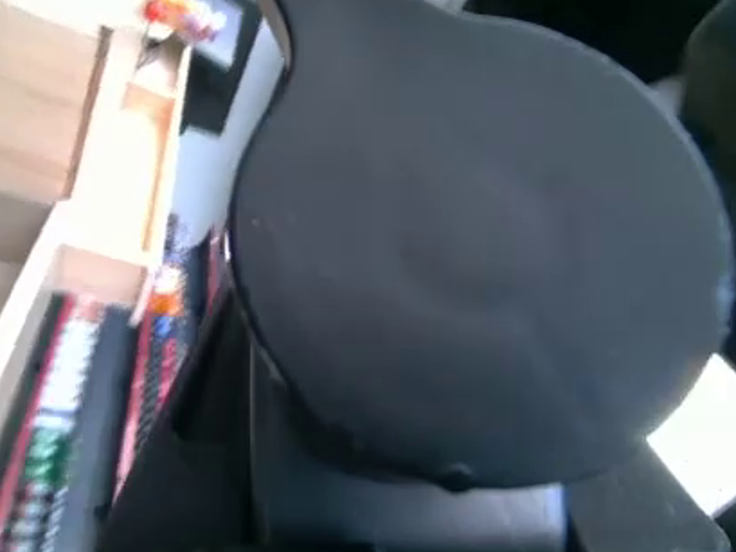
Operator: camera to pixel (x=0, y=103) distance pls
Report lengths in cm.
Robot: 88.3 centimetres.
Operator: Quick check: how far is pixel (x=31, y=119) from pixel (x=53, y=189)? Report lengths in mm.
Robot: 121 millimetres.
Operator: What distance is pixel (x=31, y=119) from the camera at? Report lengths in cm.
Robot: 90.9 centimetres.
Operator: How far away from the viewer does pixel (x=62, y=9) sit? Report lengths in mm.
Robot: 840 millimetres.
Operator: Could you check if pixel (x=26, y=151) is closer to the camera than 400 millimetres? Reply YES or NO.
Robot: NO.
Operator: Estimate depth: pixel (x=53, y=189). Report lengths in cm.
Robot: 96.8 centimetres.
